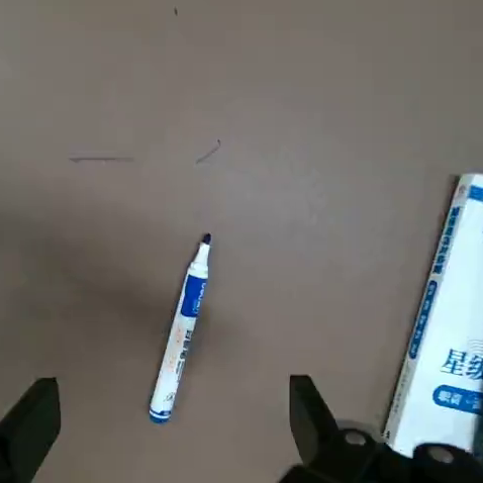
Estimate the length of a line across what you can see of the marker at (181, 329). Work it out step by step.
True span ~ 13.7 cm
Opposite edges: (156, 423), (208, 234)
Apparent span = sqrt((208 - 156)**2 + (423 - 234)**2) = 196 px
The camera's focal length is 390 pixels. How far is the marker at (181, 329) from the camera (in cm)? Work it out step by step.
Distance = focal length * true span / apparent span = 390 * 13.7 / 196 = 27.3 cm
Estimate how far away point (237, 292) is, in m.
0.280
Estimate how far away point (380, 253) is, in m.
0.281
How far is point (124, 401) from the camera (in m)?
0.282
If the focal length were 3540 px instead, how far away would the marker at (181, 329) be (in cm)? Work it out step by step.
Distance = focal length * true span / apparent span = 3540 * 13.7 / 196 = 247.4 cm
